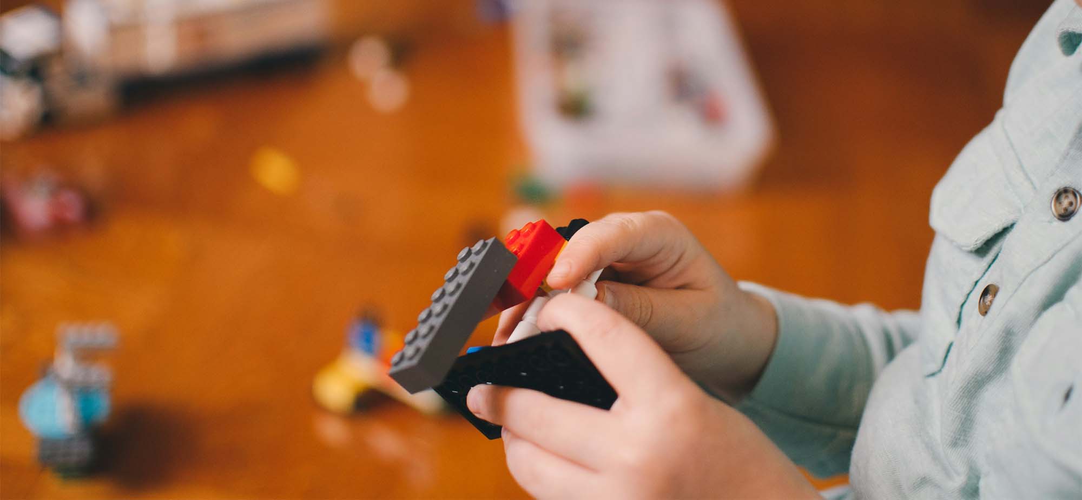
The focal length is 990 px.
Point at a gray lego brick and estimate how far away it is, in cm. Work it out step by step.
Location: (452, 315)
Edges: (403, 386), (501, 242)
Apparent size = √((501 − 403)² + (386 − 242)²) = 174 px
True size ≈ 4.4 cm
Depth = focal length × true size ÷ apparent size = 990 × 4.4 ÷ 174 = 25.0 cm
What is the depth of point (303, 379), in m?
0.480
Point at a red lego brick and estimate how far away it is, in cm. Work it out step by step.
Location: (529, 262)
Edges: (502, 310), (547, 223)
Apparent size = √((547 − 502)² + (310 − 223)²) = 98 px
True size ≈ 2.7 cm
Depth = focal length × true size ÷ apparent size = 990 × 2.7 ÷ 98 = 27.3 cm
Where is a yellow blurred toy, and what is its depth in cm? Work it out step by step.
Location: (367, 371)
Edges: (323, 367), (441, 398)
Apparent size = √((441 − 323)² + (398 − 367)²) = 122 px
True size ≈ 5.7 cm
Depth = focal length × true size ÷ apparent size = 990 × 5.7 ÷ 122 = 46.3 cm
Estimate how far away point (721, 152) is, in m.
0.615
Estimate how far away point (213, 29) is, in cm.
62.6
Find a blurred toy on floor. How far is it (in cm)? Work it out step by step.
Location: (70, 399)
Edges: (55, 472), (86, 324)
Apparent size = √((86 − 55)² + (472 − 324)²) = 151 px
True size ≈ 6.5 cm
Depth = focal length × true size ÷ apparent size = 990 × 6.5 ÷ 151 = 42.6 cm
